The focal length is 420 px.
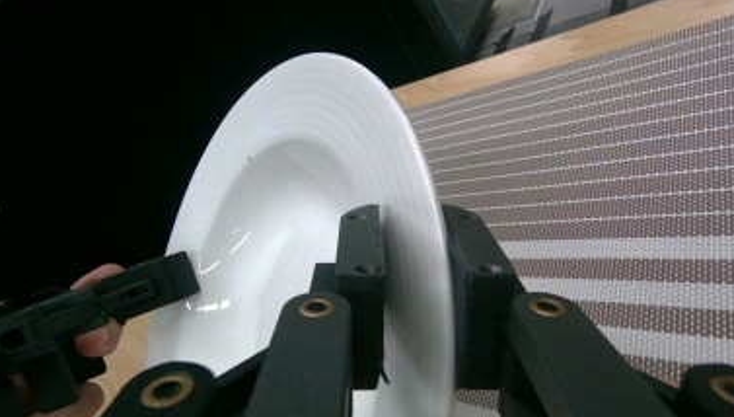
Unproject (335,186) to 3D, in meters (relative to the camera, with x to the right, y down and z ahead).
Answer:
(-0.012, -0.009, 0.166)

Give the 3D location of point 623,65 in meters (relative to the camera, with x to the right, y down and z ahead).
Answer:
(0.164, -0.091, 0.267)

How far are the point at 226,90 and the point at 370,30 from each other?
47.9 centimetres

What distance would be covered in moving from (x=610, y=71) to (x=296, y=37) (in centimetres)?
123.2

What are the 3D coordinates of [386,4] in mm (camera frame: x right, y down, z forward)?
(59, -616, 1287)

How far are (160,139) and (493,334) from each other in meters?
1.232

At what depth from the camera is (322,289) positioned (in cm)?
8.2

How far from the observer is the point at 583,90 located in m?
0.275

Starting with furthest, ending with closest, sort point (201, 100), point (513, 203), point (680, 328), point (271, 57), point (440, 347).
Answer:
point (271, 57) → point (201, 100) → point (513, 203) → point (680, 328) → point (440, 347)

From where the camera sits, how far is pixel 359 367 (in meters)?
0.078

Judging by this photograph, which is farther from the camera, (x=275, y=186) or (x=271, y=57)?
(x=271, y=57)

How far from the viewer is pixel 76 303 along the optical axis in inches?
7.50

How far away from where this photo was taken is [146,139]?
3.664ft

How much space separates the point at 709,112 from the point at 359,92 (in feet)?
0.643

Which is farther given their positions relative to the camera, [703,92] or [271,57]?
[271,57]

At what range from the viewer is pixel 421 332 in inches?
3.22

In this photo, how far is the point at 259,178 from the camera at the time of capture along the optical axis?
20.0cm

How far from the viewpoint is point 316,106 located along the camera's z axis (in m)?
0.162

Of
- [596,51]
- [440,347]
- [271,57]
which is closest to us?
[440,347]

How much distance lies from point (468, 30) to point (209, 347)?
1.612m

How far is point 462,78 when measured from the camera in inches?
14.77

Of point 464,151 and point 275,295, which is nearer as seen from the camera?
point 275,295
